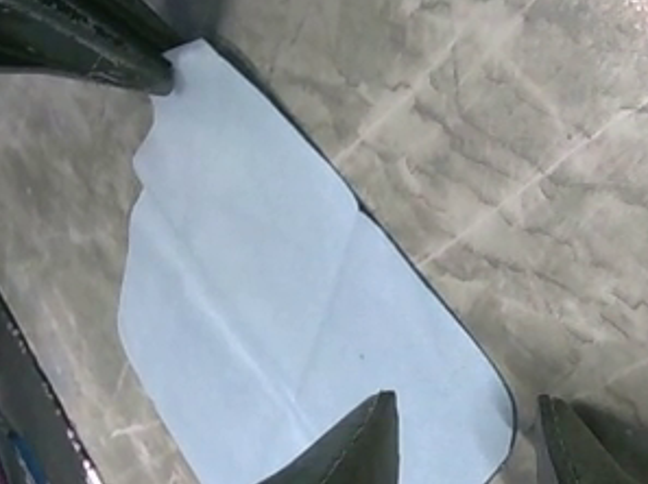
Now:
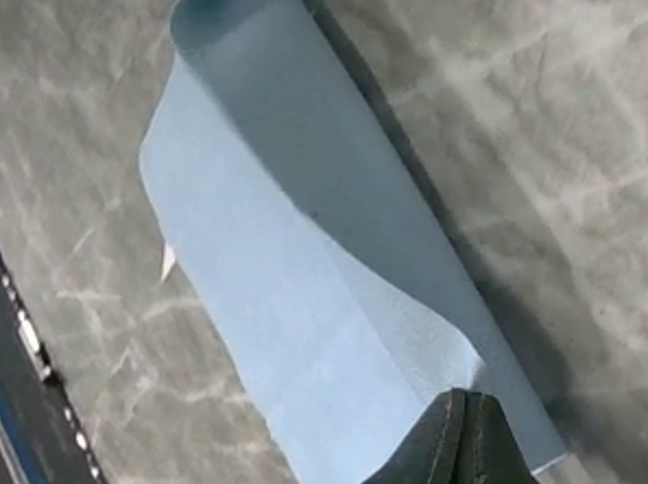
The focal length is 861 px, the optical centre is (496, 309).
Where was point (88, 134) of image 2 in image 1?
[112, 270]
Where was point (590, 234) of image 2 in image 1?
[533, 232]
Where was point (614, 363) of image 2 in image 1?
[585, 361]
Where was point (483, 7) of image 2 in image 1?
[397, 39]
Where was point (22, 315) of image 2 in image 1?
[87, 463]
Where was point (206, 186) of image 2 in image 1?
[208, 290]
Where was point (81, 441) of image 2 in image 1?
out of view
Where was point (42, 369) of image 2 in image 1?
out of view
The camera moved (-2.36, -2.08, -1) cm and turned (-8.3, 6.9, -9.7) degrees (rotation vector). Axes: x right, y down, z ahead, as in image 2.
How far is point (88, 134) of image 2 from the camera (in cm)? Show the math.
In image 1: (112, 270)
Lens distortion: small
Corrected for the turn = (112, 270) rotated by (8.3, -6.9, 9.7) degrees = (-6, 57)
Disparity in x = -6 - 88 = -94 px
Pixels from centre = -6 - 496 = -502 px
Depth = (focal length * move right - pixels from centre * move ahead) / disparity = (861 * (-2.36) - (-502) * (-1)) / (-94) = (-2031.96 - 502) / (-94) = -2533.96 / (-94) = 27.0 cm
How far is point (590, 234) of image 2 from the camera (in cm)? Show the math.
In image 1: (533, 232)
Lens distortion: small
Corrected for the turn = (533, 232) rotated by (8.3, -6.9, 9.7) degrees = (453, 103)
Disparity in x = 453 - 590 = -137 px
Pixels from centre = 453 - 496 = -43 px
Depth = (focal length * move right - pixels from centre * move ahead) / disparity = (861 * (-2.36) - (-43) * (-1)) / (-137) = (-2031.96 - 43) / (-137) = -2074.96 / (-137) = 15.1 cm
